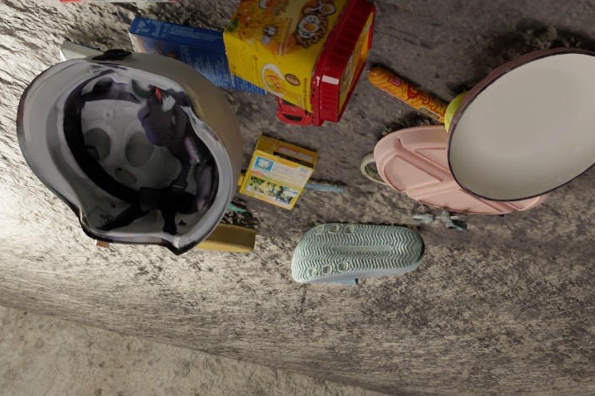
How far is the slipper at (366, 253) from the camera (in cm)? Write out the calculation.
Edge pixels: (293, 253), (424, 253)
Physical span across the line of sight ~ 22.4 cm
Apparent span = 424 - 293 = 131 px
Focal length ~ 760 px
Depth = focal length * physical span / apparent span = 760 * 22.4 / 131 = 130.0 cm
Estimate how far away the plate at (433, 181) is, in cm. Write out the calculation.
Edge pixels: (389, 133), (523, 211)
Physical span across the line of sight ~ 19.7 cm
Apparent span = sqrt((523 - 389)**2 + (211 - 133)**2) = 155 px
Depth = focal length * physical span / apparent span = 760 * 19.7 / 155 = 96.6 cm
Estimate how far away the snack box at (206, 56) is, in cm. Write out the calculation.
Edge pixels: (128, 30), (265, 90)
Physical span across the line of sight ~ 17.3 cm
Apparent span = sqrt((265 - 128)**2 + (90 - 30)**2) = 150 px
Depth = focal length * physical span / apparent span = 760 * 17.3 / 150 = 87.7 cm
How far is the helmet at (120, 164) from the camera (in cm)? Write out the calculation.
Edge pixels: (19, 148), (243, 148)
Physical span across the line of sight ~ 25.7 cm
Apparent span = 243 - 19 = 224 px
Depth = focal length * physical span / apparent span = 760 * 25.7 / 224 = 87.2 cm
